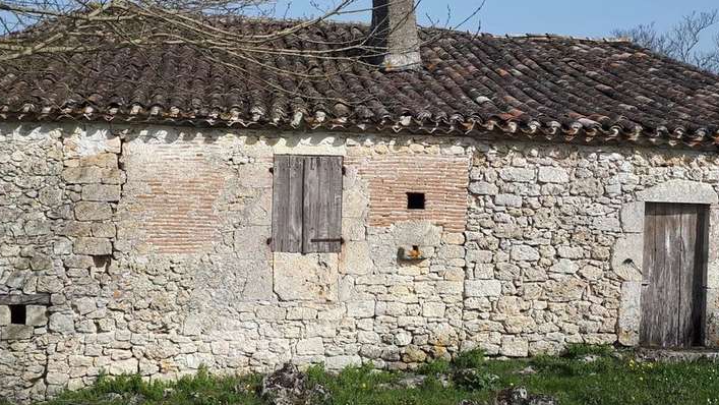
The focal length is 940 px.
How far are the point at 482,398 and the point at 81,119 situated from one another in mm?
4962

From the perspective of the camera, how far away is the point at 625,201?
10747 millimetres

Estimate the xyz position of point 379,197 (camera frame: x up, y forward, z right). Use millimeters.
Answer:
(52, 10364, 222)

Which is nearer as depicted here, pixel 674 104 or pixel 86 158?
pixel 86 158

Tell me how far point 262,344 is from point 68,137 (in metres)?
3.01

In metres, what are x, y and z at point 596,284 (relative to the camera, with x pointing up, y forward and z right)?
(-0.92, 10.74, 2.68)

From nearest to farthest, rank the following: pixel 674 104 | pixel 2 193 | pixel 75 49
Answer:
pixel 75 49 → pixel 2 193 → pixel 674 104

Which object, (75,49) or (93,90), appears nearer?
(75,49)

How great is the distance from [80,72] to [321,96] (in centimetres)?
257

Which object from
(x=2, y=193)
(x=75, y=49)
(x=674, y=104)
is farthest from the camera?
(x=674, y=104)

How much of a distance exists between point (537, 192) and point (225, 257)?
3550 millimetres

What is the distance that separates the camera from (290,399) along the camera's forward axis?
9.16 metres

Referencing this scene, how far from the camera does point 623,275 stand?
10775mm

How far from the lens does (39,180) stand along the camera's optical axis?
9720 millimetres

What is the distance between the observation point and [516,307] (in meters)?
10.6

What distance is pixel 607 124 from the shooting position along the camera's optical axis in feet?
34.6

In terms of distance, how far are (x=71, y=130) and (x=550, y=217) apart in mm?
5312

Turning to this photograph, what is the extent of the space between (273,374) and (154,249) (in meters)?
1.83

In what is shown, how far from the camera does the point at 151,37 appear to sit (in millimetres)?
6108

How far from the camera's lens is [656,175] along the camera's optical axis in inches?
425

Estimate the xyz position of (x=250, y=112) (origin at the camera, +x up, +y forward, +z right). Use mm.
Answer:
(943, 9788, -1141)

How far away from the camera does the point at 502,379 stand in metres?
9.92
